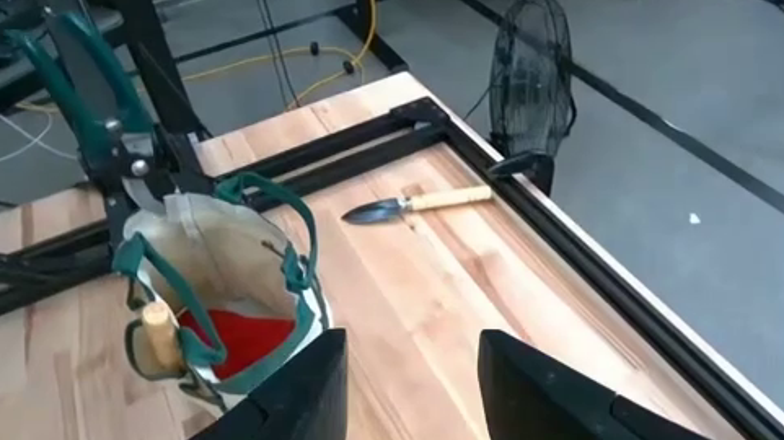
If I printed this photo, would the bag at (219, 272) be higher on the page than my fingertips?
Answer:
Yes.
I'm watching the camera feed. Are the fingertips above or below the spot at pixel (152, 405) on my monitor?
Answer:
In the shot, the fingertips are above the spot at pixel (152, 405).
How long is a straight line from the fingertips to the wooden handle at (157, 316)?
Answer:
Around 28.1 cm, I'd say.
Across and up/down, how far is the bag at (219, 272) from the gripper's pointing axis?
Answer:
You'd move 15.6 cm left and 13.3 cm down.
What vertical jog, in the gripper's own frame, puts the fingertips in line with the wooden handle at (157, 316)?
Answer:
It's 10.2 cm down in the gripper's frame.
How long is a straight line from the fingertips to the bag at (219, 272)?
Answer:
Around 41.7 cm, I'd say.
